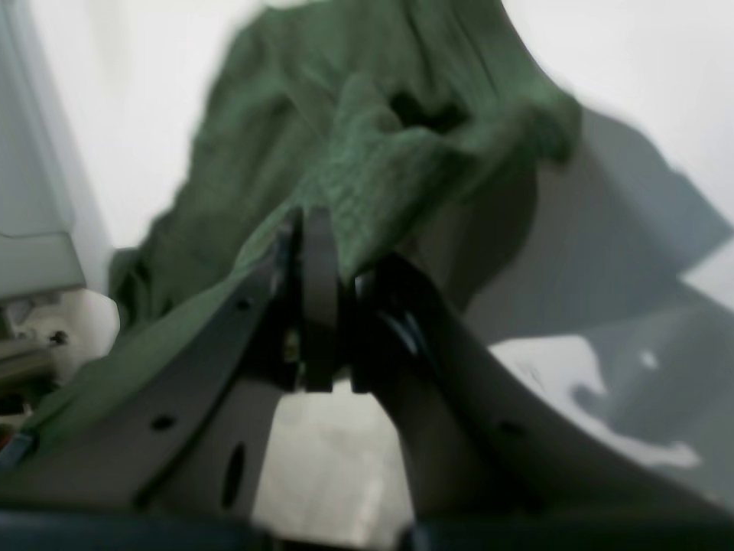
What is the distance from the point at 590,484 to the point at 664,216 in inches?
7.26

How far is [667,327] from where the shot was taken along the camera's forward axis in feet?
0.657

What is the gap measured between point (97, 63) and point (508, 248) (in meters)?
0.552

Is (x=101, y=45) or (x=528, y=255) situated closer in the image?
(x=528, y=255)

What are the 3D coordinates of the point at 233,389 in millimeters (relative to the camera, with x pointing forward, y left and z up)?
(64, 21, -18)

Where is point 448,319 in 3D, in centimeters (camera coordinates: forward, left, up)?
(8.1, -1.5, -0.8)

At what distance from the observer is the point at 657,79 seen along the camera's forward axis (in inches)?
7.35

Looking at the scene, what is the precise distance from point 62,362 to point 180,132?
72.3 cm

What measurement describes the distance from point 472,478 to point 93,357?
83.0 centimetres

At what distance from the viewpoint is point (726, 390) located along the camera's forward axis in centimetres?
19.2

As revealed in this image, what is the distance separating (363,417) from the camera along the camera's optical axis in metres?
0.324

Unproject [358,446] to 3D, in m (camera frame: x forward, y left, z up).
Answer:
(0.333, 0.008, -0.136)

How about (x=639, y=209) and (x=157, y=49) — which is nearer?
(x=639, y=209)

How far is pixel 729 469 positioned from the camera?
0.196 metres

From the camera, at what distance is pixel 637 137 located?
0.194m

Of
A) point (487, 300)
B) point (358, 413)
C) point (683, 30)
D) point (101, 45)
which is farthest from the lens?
point (101, 45)

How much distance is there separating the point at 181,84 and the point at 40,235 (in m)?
0.467

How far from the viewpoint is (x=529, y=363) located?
0.240 meters

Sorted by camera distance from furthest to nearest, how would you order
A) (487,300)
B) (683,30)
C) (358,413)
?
(358,413), (487,300), (683,30)

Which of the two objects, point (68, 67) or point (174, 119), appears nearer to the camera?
point (174, 119)

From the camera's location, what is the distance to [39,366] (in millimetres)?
913

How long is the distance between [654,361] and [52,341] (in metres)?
1.056

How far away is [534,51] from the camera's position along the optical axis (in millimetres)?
204
